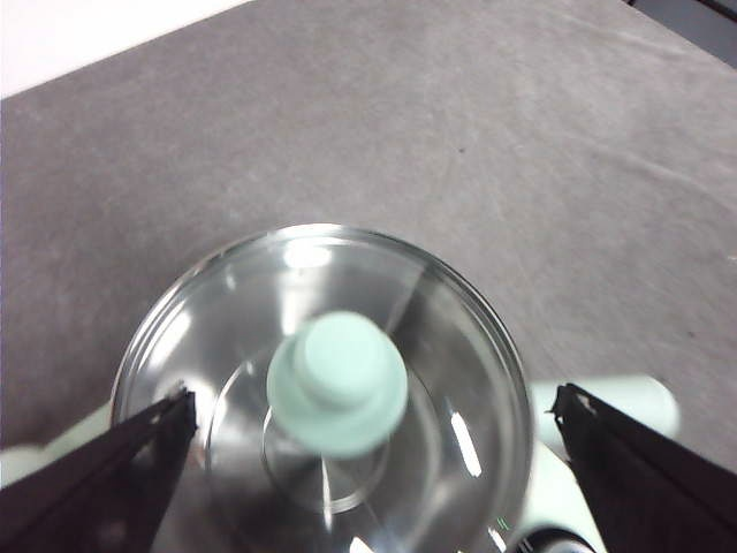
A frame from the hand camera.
What is the projected distance from the fingertips to the knob along the approach direction? [millimetres] Just the number. 38
What is the projected distance from the fingertips to the lid along the approach direction? [millimetres] Just the number. 100
Find the left/right offset of the knob relative to the tips of the gripper. [millimetres] Just the number. Positive means right. -14
Where's the lid relative to the claw, left or right? right
